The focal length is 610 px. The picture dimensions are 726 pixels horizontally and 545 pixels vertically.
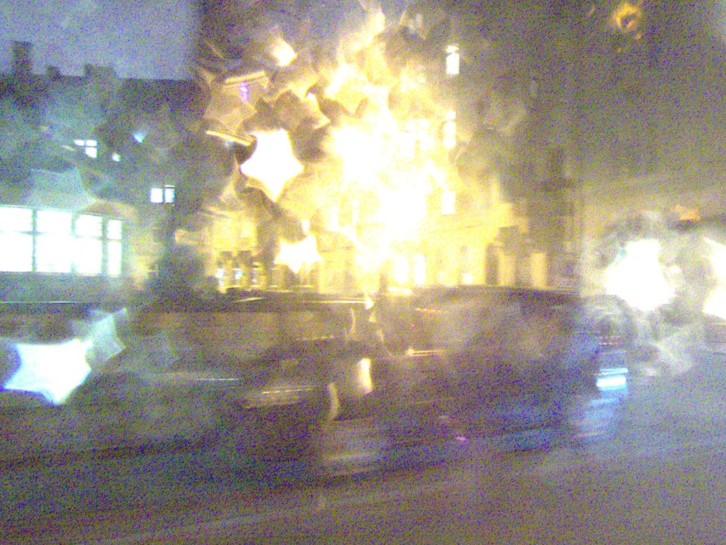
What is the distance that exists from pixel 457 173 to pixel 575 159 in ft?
27.4

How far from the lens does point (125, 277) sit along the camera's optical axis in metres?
28.3

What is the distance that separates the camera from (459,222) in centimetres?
3160

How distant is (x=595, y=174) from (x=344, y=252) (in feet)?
79.0

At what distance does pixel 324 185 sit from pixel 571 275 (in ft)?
121

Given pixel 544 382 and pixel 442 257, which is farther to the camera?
pixel 442 257

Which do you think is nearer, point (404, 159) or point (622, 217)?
point (622, 217)

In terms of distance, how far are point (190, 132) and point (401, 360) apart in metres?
8.69

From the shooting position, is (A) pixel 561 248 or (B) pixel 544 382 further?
(A) pixel 561 248

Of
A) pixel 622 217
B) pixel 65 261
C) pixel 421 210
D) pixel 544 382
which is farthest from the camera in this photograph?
pixel 421 210

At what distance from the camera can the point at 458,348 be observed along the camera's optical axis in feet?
16.3

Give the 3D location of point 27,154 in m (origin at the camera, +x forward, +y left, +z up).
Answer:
(26.26, 13.81, 4.67)

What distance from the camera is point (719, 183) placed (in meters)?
18.6

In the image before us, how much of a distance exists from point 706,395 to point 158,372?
7.25 m

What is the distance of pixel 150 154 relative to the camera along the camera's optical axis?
58.1 meters

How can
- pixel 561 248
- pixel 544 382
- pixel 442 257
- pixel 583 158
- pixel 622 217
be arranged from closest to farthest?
pixel 544 382
pixel 561 248
pixel 622 217
pixel 583 158
pixel 442 257

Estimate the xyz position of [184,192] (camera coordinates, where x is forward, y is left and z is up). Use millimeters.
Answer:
(11865, 3367, 1462)

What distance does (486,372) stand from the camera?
497 centimetres

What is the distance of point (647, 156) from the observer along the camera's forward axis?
21306 millimetres

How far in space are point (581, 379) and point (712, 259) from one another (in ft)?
49.2

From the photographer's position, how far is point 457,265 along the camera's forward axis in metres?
32.2

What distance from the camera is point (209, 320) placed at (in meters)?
7.76

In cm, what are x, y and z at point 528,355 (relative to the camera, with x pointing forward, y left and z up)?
(524, -146, -70)
